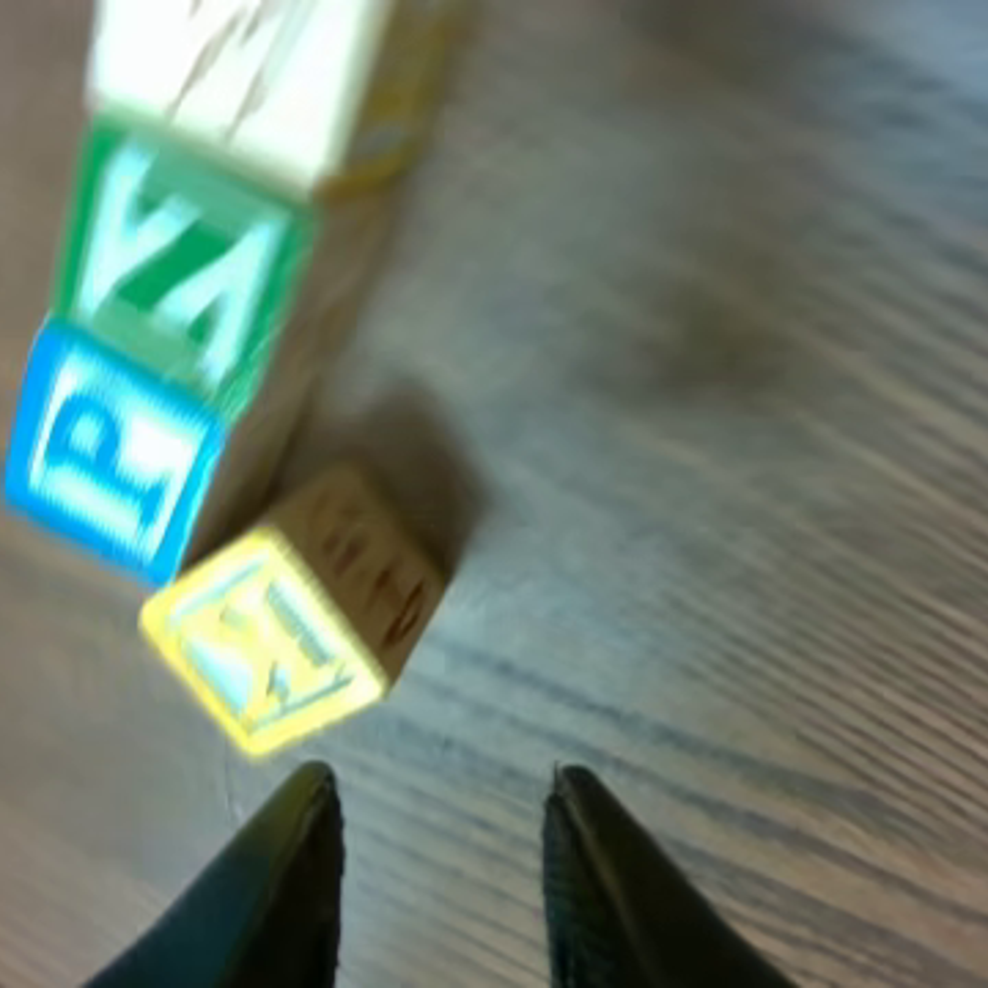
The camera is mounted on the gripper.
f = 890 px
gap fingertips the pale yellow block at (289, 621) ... 3.9 cm
